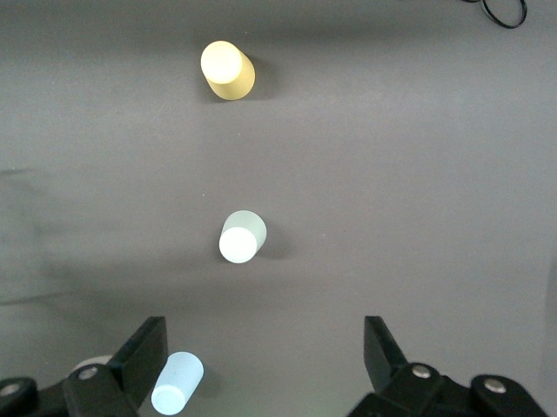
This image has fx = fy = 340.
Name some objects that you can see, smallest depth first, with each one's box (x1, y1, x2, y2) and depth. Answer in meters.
1. yellow cylinder: [200, 41, 255, 100]; 0.459 m
2. white round object: [219, 210, 266, 263]; 0.499 m
3. white round object: [151, 352, 204, 415]; 0.586 m

